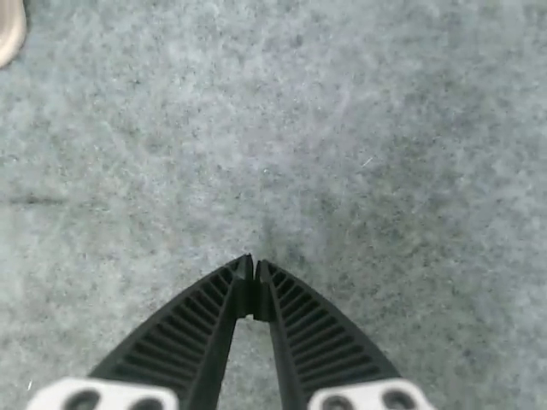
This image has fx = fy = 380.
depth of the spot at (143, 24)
Around 153mm.

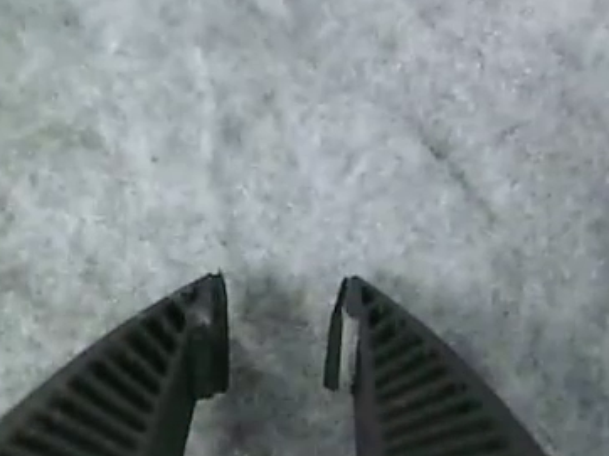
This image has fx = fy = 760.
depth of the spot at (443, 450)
Around 92mm.

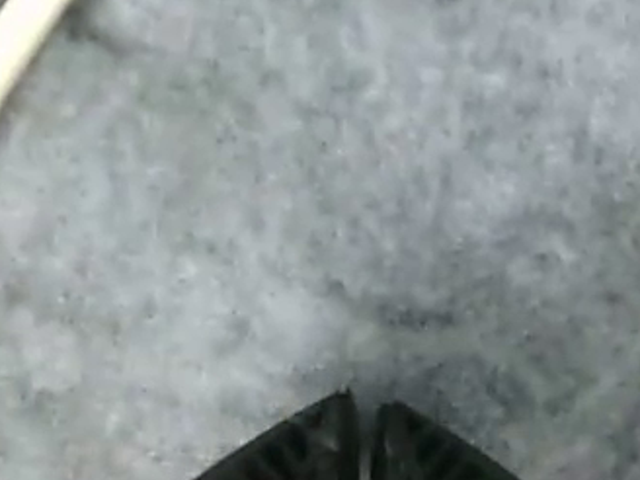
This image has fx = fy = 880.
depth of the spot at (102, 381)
Around 123mm.

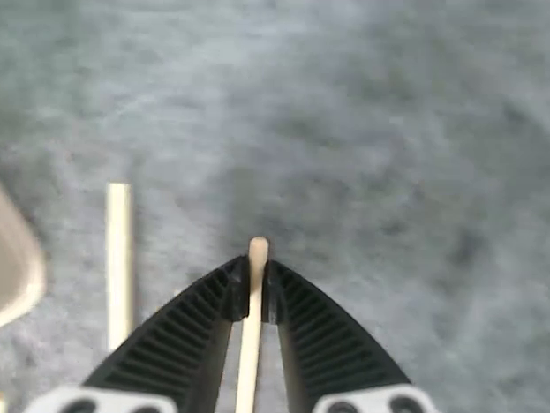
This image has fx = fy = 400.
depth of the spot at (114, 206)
Around 119mm.

